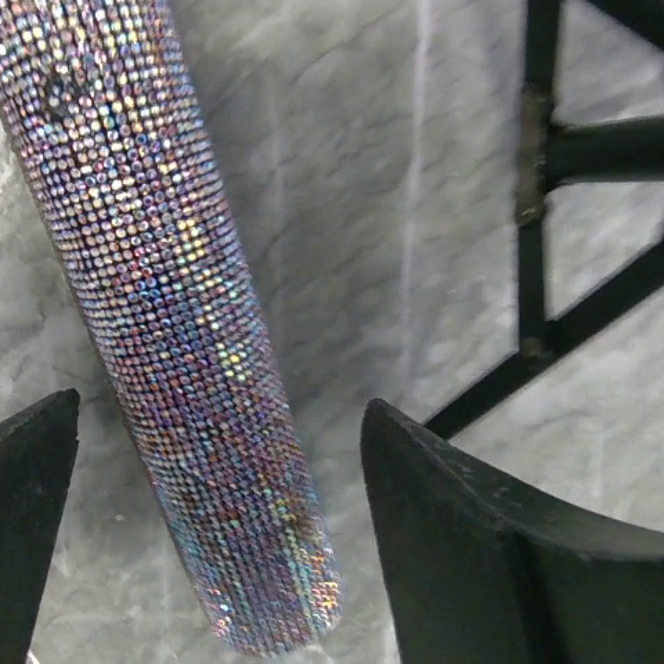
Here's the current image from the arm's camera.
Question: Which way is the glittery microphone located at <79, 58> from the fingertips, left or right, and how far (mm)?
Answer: 23 millimetres left.

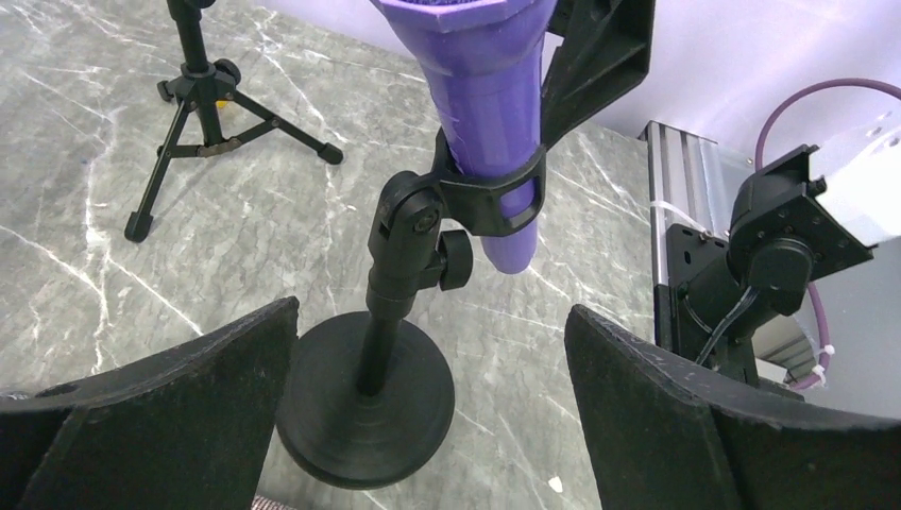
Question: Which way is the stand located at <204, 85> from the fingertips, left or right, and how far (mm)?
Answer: 173 millimetres left.

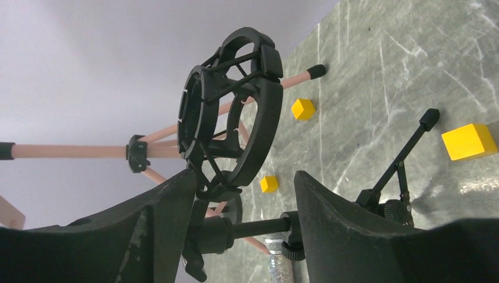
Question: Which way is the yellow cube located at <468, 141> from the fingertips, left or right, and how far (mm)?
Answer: 184 millimetres right.

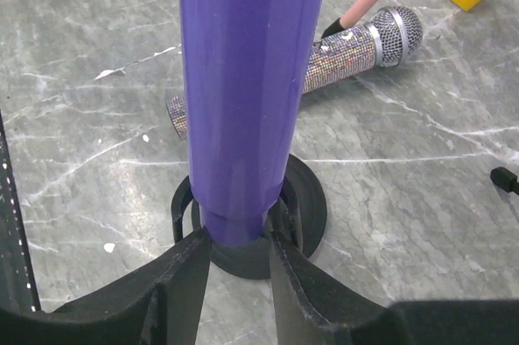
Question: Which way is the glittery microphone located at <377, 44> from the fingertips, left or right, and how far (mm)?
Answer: 114 millimetres right.

